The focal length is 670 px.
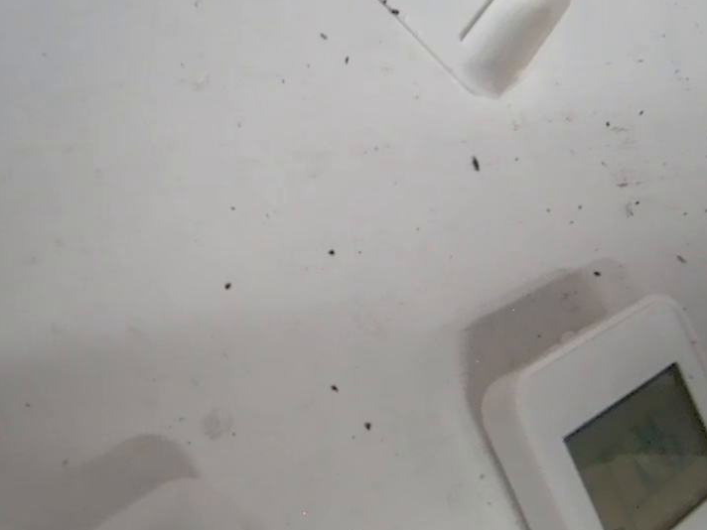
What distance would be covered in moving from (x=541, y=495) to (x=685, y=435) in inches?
1.54

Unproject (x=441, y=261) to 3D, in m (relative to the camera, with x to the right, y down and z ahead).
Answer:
(0.019, 0.000, 0.148)

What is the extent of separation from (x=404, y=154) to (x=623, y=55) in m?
0.081

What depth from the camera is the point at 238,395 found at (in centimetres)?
12.0

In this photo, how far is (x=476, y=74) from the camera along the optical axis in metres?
0.169

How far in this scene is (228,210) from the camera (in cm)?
13.0

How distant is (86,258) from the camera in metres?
0.116

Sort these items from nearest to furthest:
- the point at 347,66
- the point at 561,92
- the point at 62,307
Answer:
the point at 62,307 < the point at 347,66 < the point at 561,92

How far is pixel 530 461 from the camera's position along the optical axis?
127 mm

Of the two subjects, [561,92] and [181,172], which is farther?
[561,92]

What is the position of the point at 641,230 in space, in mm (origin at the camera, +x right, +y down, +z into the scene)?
(73, -7, 178)

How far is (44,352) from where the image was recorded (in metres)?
0.108

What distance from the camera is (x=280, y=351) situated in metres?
0.126

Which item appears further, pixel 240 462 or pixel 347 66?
pixel 347 66

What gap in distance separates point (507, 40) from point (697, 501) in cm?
10.9

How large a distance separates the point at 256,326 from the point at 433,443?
42mm

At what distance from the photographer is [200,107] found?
13.5cm

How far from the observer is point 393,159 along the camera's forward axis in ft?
0.495

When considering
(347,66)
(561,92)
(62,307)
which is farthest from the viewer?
(561,92)

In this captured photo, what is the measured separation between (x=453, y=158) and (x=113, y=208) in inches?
3.02

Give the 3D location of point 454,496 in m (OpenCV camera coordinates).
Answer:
(0.020, 0.044, 0.133)
